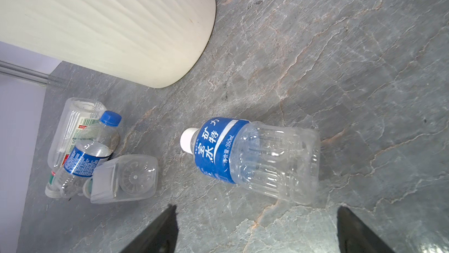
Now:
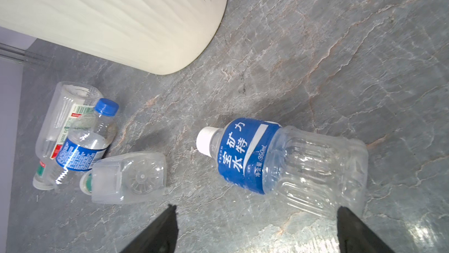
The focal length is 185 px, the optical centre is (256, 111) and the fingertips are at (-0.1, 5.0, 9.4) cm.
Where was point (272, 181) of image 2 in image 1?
[237, 167]
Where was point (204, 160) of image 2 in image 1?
[191, 162]
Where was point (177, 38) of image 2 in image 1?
[169, 55]
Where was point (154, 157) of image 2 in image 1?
[146, 159]
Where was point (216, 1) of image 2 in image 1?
[203, 23]
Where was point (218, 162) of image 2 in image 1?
[194, 153]
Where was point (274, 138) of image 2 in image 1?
[241, 129]
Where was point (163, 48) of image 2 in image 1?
[157, 63]
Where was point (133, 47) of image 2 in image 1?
[130, 63]
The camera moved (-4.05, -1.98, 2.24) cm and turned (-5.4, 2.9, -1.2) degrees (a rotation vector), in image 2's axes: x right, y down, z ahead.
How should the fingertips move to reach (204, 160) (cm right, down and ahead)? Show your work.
Match in image 1: (191, 162)
Lens distortion: small
With the camera's turn undone = (191, 162) rotated by (5.4, -2.9, 1.2) degrees = (181, 143)
Disparity in x = 181 − 204 = -23 px
Pixels from centre = 181 − 256 = -75 px
Depth = (focal length × move right − pixels from centre × move ahead) ÷ disparity = (185 × (-4.05) − (-75) × 2.24) ÷ (-23) = (-749.25 − (-168)) ÷ (-23) = -581.25 ÷ (-23) = 25.3 cm
Right of the camera ≈ -7.1 cm
Down from the camera ≈ 6.2 cm
From the fingertips = (right, down, depth) − fingertips = (-7.1, 6.2, 25.3) − (-0.1, 5.0, 9.4) = (-7.0, 1.2, 15.9) cm
Is that point where the fingertips would close? no
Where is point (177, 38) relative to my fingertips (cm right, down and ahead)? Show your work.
Match in image 1: (169, 55)
Lens distortion: small
With the camera's turn undone = (169, 55) rotated by (5.4, -2.9, 1.2) degrees = (155, 32)
Disparity in x = 155 − 177 = -22 px
Pixels from centre = 155 − 256 = -101 px
Depth = (focal length × move right − pixels from centre × move ahead) ÷ disparity = (185 × (-4.05) − (-101) × 2.24) ÷ (-22) = (-749.25 − (-226.24)) ÷ (-22) = -523.01 ÷ (-22) = 23.8 cm
Right of the camera ≈ -10.2 cm
Down from the camera ≈ -8.8 cm
From the fingertips = (right, down, depth) − fingertips = (-10.2, -8.8, 23.8) − (-0.1, 5.0, 9.4) = (-10.1, -13.8, 14.4) cm
Is that point where the fingertips would close? no
